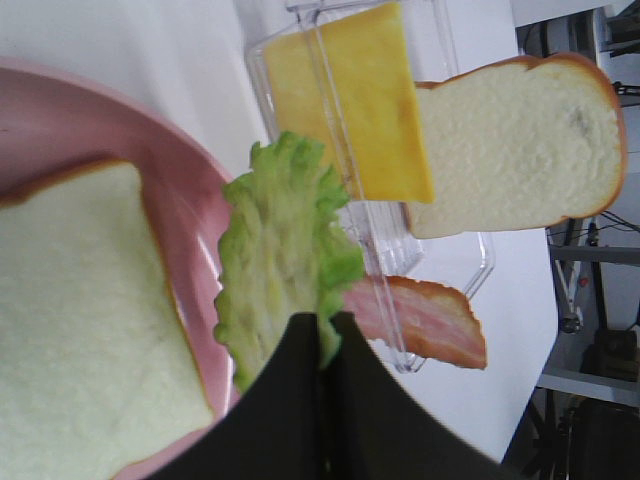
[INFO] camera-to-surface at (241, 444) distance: 6.7 cm
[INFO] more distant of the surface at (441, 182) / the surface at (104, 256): the surface at (441, 182)
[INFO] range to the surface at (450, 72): 31.2 cm
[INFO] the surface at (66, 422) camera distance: 15.1 cm
